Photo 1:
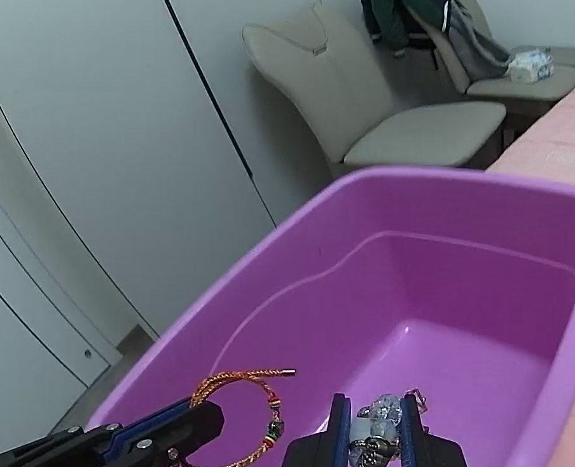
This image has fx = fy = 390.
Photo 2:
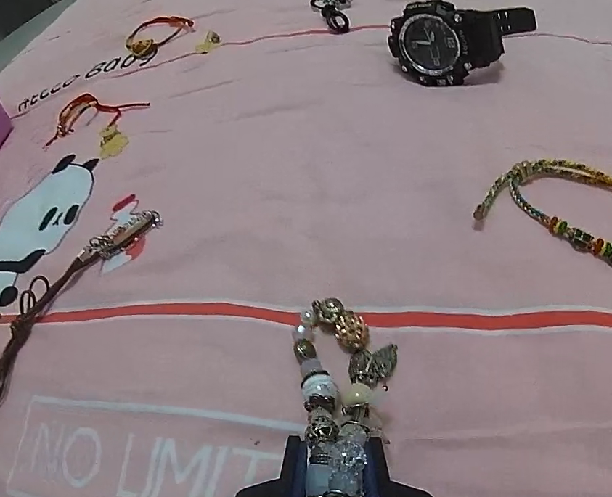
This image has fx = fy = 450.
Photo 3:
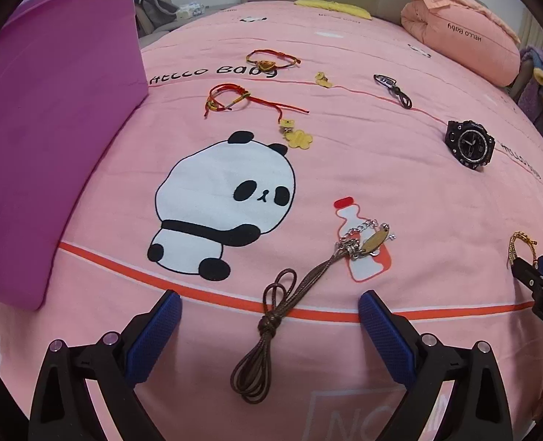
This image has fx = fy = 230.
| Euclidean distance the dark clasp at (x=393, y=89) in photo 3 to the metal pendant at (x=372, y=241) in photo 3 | 24.6 centimetres |
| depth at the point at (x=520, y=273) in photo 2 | 14.8 centimetres |
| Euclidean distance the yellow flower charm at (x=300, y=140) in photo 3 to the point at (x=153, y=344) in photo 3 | 16.4 centimetres |
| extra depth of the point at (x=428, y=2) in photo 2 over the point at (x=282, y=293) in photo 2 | 5.4 centimetres |
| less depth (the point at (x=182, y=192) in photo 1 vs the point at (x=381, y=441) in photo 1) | the point at (x=381, y=441) in photo 1 |
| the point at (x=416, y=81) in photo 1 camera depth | 150.3 centimetres |
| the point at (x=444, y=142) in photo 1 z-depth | 89.3 centimetres |
